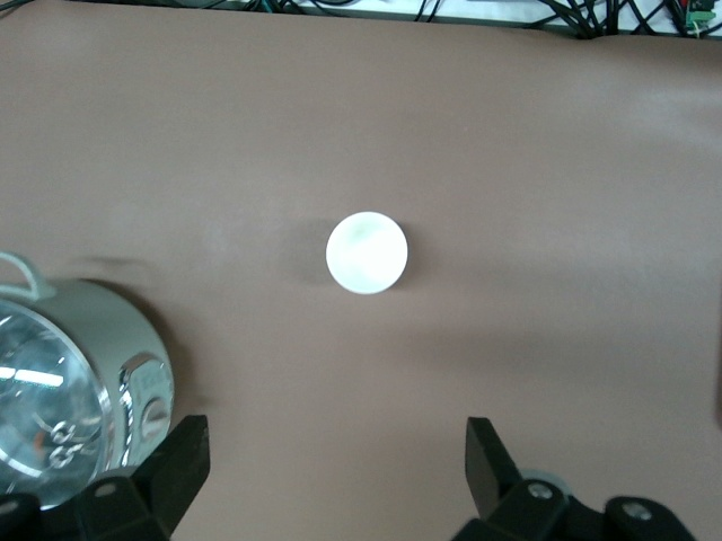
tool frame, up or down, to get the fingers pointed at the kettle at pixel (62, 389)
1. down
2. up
1.
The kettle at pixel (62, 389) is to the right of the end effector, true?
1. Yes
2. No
2.
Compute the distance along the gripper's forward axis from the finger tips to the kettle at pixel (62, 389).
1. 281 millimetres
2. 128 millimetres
1.
